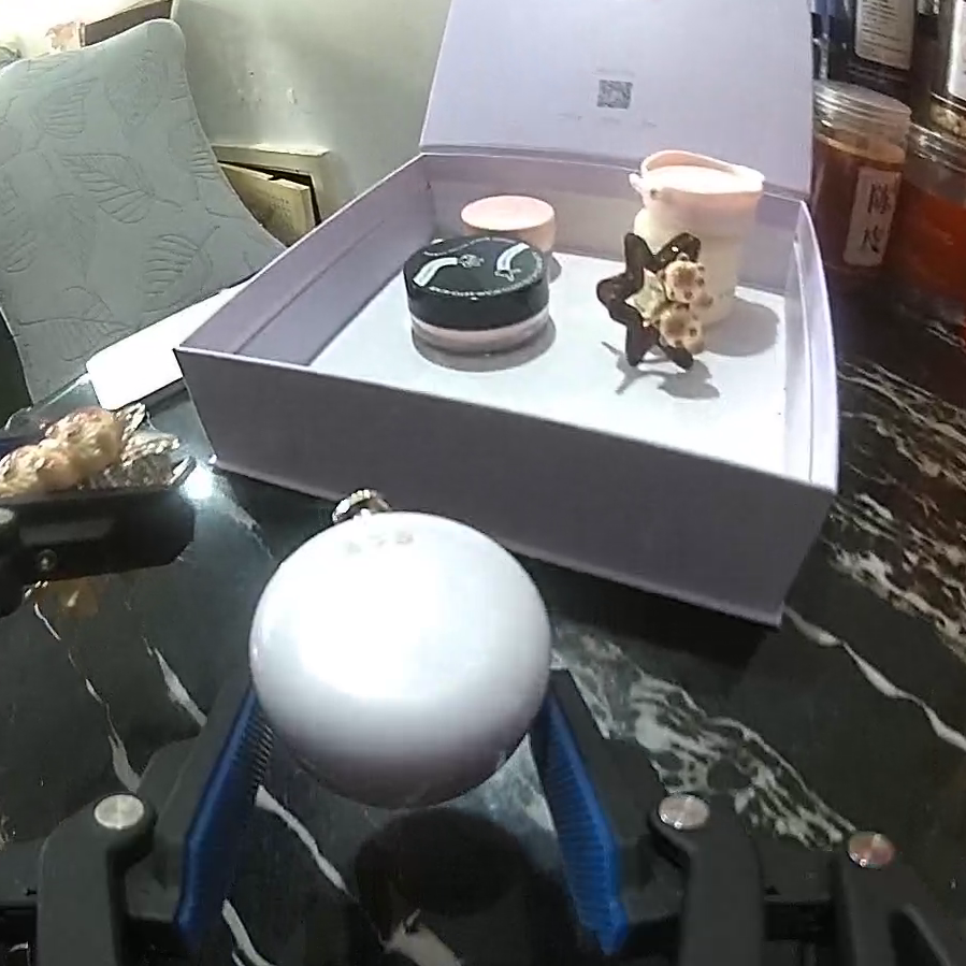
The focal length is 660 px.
Which vertical line of a 3x3 composition grid lies farther from the leaf-patterned grey cushion located at column 89, row 197: right or left? Format: JSON
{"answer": "right"}

If I push the leaf-patterned grey cushion located at column 89, row 197 from its right side, will it move away from the centre or toward the centre of the photo? Format: JSON
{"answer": "away from the centre"}

